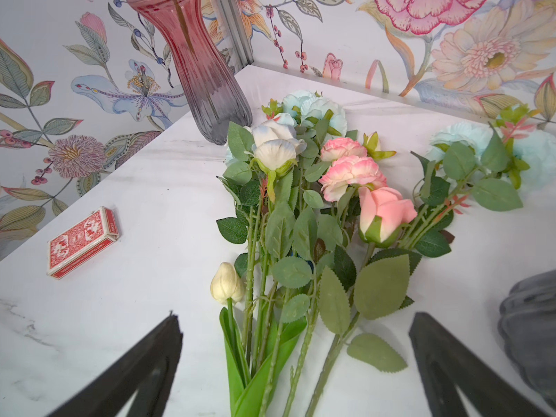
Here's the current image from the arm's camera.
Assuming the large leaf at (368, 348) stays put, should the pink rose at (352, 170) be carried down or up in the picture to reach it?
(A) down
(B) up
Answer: (A) down
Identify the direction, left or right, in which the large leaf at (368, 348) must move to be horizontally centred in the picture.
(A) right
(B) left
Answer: (B) left
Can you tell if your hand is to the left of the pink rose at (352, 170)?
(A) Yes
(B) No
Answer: (A) Yes
